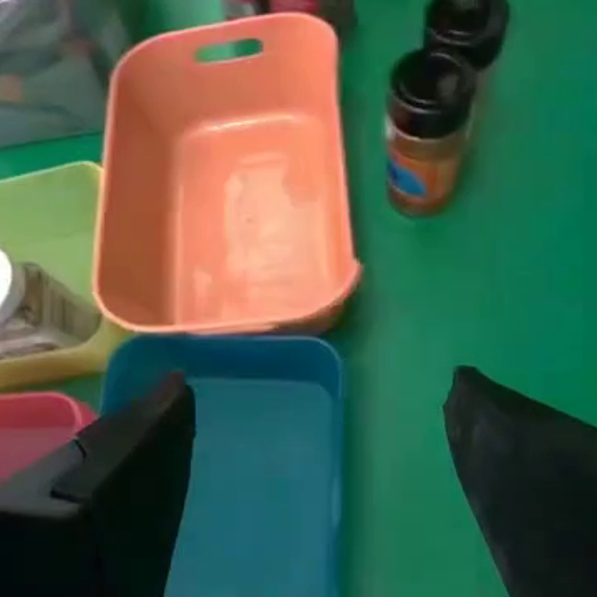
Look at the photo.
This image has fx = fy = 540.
Prompt: What two moves in the plane at right angles to the fingers would put the TCP in line with the blue tray at (247, 448), in centimeters? No need to be exact. Leave out the unit. Count right and up as positive.
Response: (-2, -14)

Prompt: Is the blue tray at (247, 448) still farther away than 25 cm along the line the tool tip is pointing? Return a boolean.
Response: false

